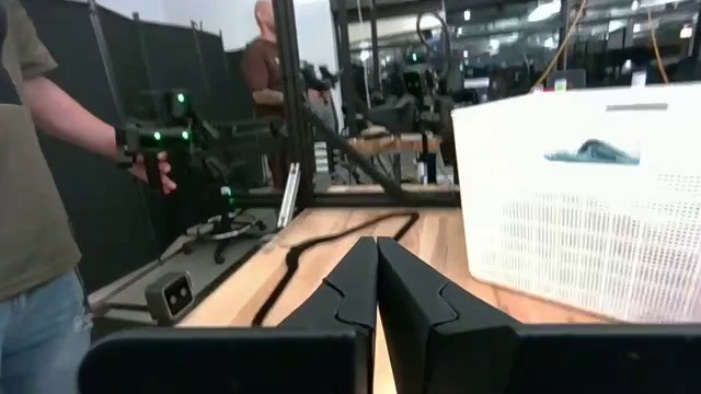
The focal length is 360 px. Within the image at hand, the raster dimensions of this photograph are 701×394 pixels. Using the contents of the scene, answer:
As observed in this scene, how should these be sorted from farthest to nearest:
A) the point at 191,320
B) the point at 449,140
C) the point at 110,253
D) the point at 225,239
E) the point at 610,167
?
the point at 225,239
the point at 110,253
the point at 449,140
the point at 191,320
the point at 610,167

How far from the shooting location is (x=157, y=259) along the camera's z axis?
2822 mm

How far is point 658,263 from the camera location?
12.78 inches

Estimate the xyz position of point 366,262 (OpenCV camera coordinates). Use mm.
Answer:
(4, 15, 85)

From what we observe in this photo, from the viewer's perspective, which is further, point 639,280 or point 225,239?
point 225,239

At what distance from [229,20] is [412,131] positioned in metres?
3.503

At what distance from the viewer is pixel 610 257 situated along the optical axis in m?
0.350

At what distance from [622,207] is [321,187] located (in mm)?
709

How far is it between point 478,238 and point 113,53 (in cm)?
283.7

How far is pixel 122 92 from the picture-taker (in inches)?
97.45

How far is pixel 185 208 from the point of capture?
3.180 metres

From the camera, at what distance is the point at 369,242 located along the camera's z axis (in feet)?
0.326

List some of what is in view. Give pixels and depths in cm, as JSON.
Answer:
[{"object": "basket", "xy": [581, 197], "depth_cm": 34.9}]

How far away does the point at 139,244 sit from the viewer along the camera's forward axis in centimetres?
267.1

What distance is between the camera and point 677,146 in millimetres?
287

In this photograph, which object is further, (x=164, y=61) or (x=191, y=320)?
(x=164, y=61)

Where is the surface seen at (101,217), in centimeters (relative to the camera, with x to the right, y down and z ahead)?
(-165.2, 12.9, 235.3)

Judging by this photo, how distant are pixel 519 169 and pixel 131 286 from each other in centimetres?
274.2
